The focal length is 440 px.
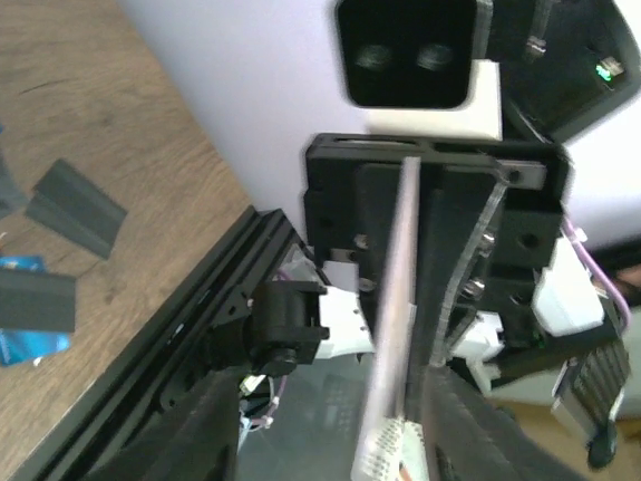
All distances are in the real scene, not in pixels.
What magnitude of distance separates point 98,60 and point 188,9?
0.18 metres

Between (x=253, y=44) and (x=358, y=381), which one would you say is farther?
(x=358, y=381)

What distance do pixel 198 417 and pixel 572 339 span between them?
443 mm

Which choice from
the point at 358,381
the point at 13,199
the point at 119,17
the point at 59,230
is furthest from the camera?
the point at 358,381

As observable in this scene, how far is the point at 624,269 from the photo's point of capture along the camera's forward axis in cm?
66.4

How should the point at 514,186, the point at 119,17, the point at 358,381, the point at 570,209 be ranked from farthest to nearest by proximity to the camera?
the point at 358,381 → the point at 570,209 → the point at 119,17 → the point at 514,186

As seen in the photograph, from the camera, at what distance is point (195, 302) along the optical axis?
0.52 metres

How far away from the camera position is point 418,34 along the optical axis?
0.13 m

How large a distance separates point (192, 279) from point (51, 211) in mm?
172

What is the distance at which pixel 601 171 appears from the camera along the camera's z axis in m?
0.62

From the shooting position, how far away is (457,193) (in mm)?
136

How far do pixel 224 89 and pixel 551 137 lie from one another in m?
0.57

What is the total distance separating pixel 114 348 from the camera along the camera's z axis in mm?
414

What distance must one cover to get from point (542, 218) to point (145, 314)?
40.5 cm

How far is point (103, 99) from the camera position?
1.687ft

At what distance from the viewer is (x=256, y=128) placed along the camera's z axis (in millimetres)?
700

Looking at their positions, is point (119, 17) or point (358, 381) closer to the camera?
point (119, 17)

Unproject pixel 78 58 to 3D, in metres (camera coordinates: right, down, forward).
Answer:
(-0.281, -0.211, 0.504)

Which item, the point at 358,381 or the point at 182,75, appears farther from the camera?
the point at 358,381

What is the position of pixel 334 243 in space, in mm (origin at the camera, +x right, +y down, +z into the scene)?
(6, 1, 183)

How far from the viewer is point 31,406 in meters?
0.34

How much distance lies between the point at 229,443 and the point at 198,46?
679mm

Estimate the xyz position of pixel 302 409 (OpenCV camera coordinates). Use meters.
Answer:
(-0.025, 0.236, 0.613)
